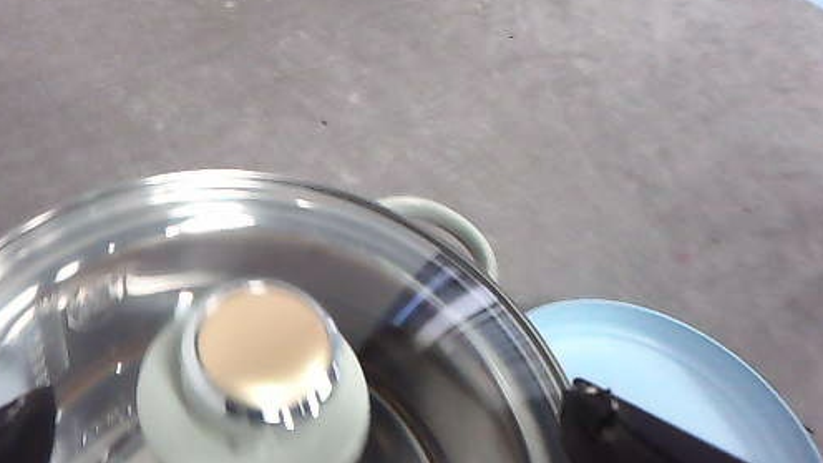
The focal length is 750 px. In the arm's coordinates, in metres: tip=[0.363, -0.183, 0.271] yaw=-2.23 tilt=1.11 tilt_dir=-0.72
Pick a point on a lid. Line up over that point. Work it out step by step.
Lid: at (219, 405)
Where the gripper would land: below the image
Gap right in the image ≈ -0.018 m
Gap up in the image ≈ 0.041 m
Image right, in the arm's axes = (cos(yaw), sin(yaw)) = (cos(-2.23), sin(-2.23)) = (-0.612, -0.790)
Image up, in the arm's axes = (-sin(yaw), cos(yaw)) = (0.790, -0.612)
Move = gap right × image right + gap up × image up = -0.018 × (-0.612, -0.790) + 0.041 × (0.790, -0.612) = (0.043, -0.011) m
New position = tip + move = (0.363, -0.183) + (0.043, -0.011) = (0.406, -0.194) m
Length of the move = √(0.043² + (-0.011)²) = 0.044 m
Lined up already (within 0.02 m)? 0.044 ≥ 0.02, so no
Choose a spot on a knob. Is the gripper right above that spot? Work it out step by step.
Knob: at (253, 394)
Where the gripper would land: below the image
Gap right in the image ≈ -0.009 m
Gap up in the image ≈ 0.042 m
Image right, in the arm's axes = (cos(yaw), sin(yaw)) = (cos(-2.23), sin(-2.23)) = (-0.612, -0.790)
Image up, in the arm's axes = (-sin(yaw), cos(yaw)) = (0.790, -0.612)
Move = gap right × image right + gap up × image up = -0.009 × (-0.612, -0.790) + 0.042 × (0.790, -0.612) = (0.039, -0.019) m
New position = tip + move = (0.363, -0.183) + (0.039, -0.019) = (0.402, -0.202) m
Length of the move = √(0.039² + (-0.019)²) = 0.043 m
Lined up (within 0.02 m)? 0.043 ≥ 0.02, so no
